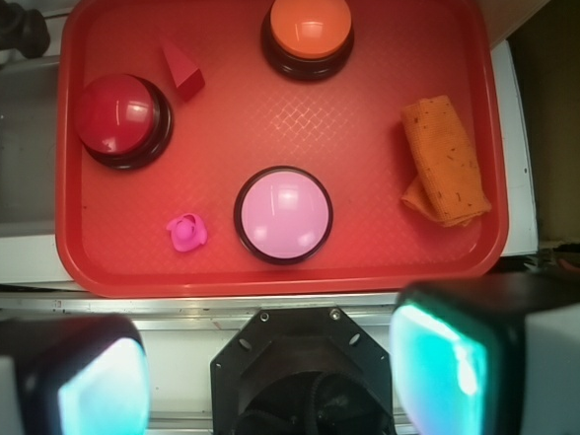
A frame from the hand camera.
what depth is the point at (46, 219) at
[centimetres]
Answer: 30.0cm
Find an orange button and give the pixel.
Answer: (312, 24)
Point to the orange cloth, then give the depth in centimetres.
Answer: (444, 159), 28.8cm
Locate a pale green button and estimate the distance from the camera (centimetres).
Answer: I can't answer that: there isn't a pale green button in the photo.
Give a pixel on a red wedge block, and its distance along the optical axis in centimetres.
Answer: (181, 70), 28.5cm
